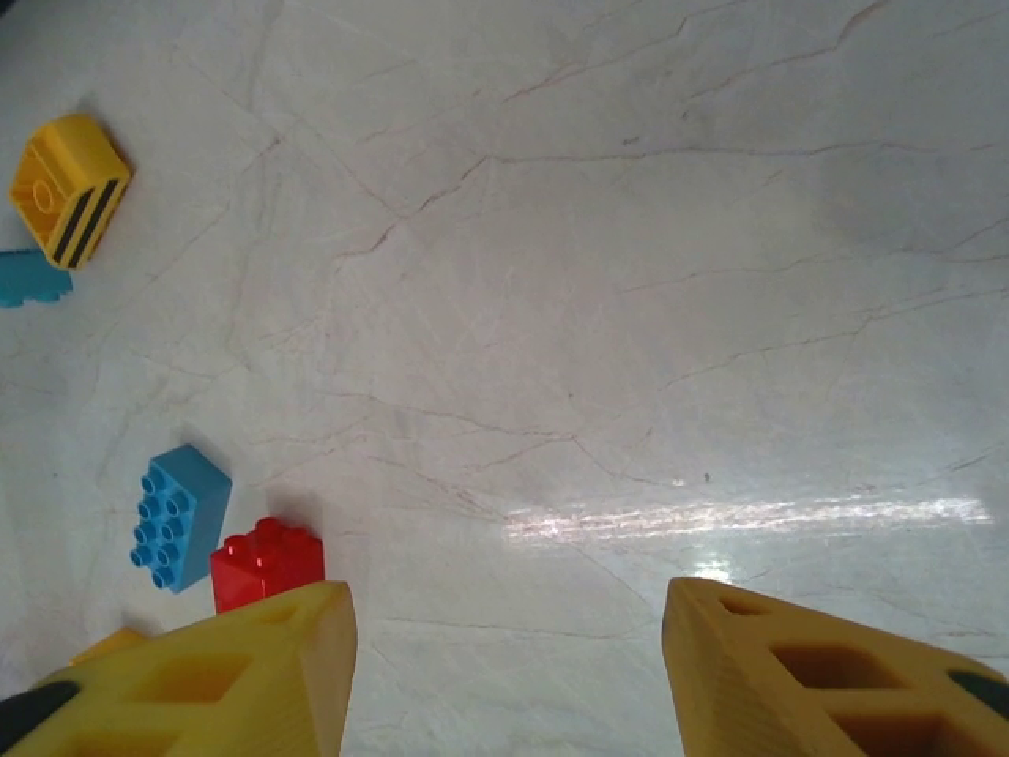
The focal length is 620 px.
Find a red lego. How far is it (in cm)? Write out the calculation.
Position in the image: (265, 562)
Endpoints: (211, 575), (320, 540)
Apparent size = √((320 − 211)² + (575 − 540)²) = 114 px
Actual size ≈ 4.4 cm
Distance from the camera = focal length × actual size / apparent size = 620 × 4.4 / 114 = 23.9 cm
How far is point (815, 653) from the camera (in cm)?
7.0
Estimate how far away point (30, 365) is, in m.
0.337
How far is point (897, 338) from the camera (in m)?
0.141
